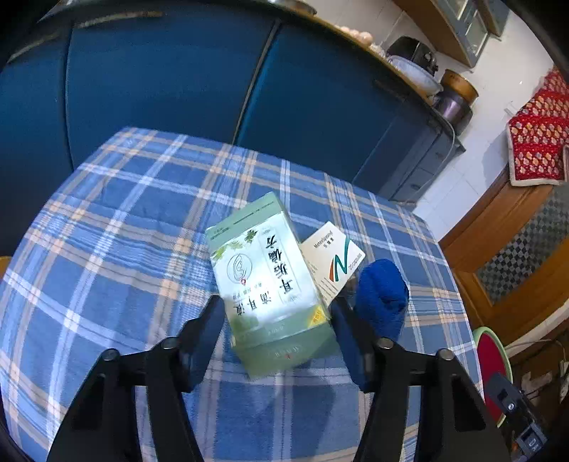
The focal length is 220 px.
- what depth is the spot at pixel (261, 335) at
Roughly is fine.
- ~11 centimeters.
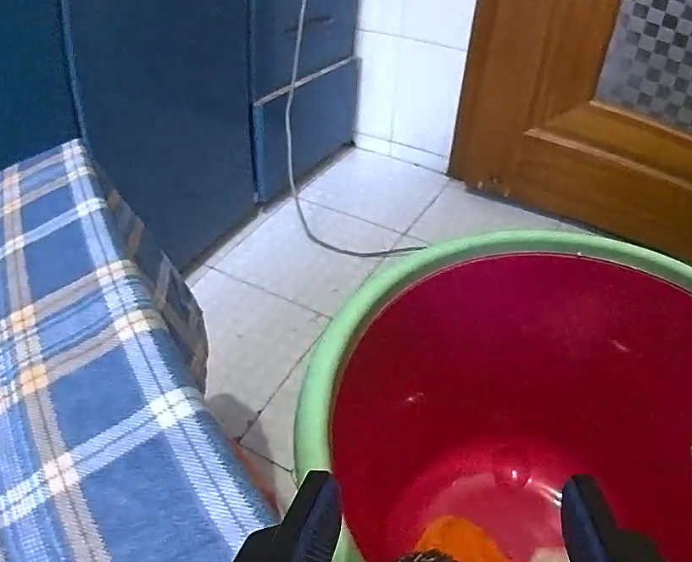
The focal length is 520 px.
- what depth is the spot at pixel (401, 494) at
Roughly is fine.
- ~39 centimeters.
